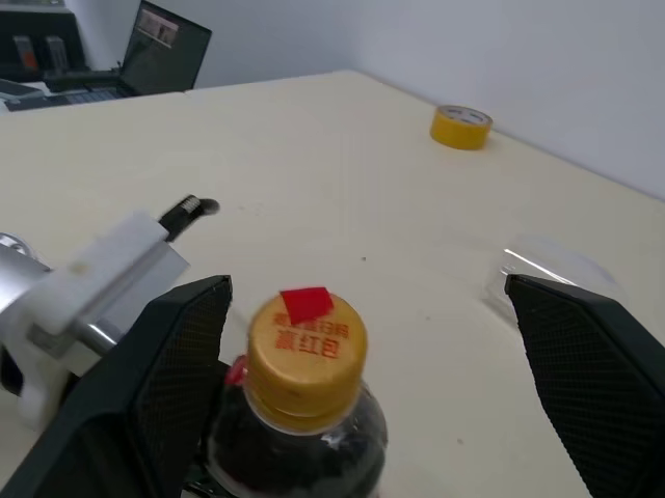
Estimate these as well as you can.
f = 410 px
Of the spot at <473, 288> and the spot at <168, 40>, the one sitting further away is the spot at <168, 40>.
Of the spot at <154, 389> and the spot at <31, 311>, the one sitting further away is the spot at <31, 311>.
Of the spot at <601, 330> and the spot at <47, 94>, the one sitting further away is the spot at <47, 94>.
